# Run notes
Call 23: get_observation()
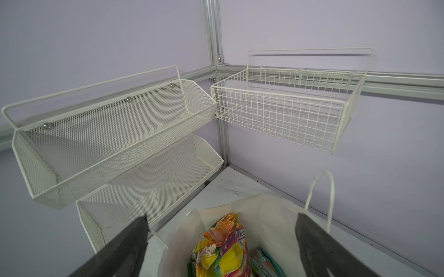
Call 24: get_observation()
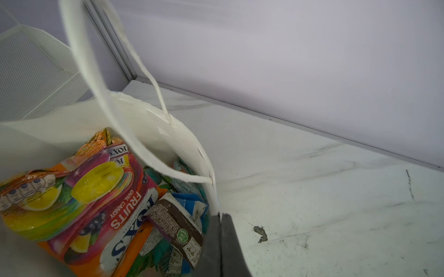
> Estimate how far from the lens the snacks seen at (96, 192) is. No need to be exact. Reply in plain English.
The picture puts the snacks seen at (96, 192) at a depth of 7 in.
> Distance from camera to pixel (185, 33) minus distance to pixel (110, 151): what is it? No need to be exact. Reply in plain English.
The front-to-back separation from pixel (110, 151) back to pixel (185, 33) is 8 in.
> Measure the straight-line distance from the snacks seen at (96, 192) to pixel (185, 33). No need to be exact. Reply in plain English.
The distance from the snacks seen at (96, 192) to pixel (185, 33) is 14 in.
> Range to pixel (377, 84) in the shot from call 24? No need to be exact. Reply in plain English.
The camera's distance to pixel (377, 84) in the shot from call 24 comes out to 12 in.
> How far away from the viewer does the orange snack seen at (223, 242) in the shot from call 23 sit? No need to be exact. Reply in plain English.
Looking through the camera, the orange snack seen at (223, 242) in the shot from call 23 is about 10 in away.
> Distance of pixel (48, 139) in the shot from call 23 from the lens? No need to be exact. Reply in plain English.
Pixel (48, 139) in the shot from call 23 sits 11 in from the camera.
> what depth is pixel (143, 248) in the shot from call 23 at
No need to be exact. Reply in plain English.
Pixel (143, 248) in the shot from call 23 sits 4 in from the camera.
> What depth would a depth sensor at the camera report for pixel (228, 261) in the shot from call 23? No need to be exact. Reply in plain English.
The distance from the camera to pixel (228, 261) in the shot from call 23 is 9 in.
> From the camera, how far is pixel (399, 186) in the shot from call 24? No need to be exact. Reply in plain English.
Along the camera's viewing axis, pixel (399, 186) in the shot from call 24 is 14 in out.
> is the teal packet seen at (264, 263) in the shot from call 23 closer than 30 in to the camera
Yep.
